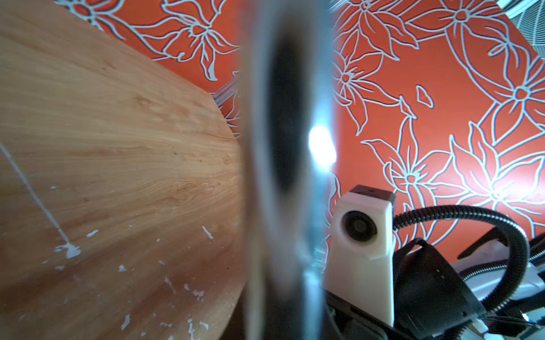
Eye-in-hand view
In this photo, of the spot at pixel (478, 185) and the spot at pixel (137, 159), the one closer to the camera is the spot at pixel (137, 159).
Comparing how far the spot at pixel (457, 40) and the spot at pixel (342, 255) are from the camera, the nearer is the spot at pixel (342, 255).
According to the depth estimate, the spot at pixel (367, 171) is 27.3 in from the camera.
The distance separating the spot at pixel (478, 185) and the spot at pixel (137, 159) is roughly 36.6 in.
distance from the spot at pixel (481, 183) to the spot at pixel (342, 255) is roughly 30.8 in
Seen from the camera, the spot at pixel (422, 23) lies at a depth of 25.6 in.
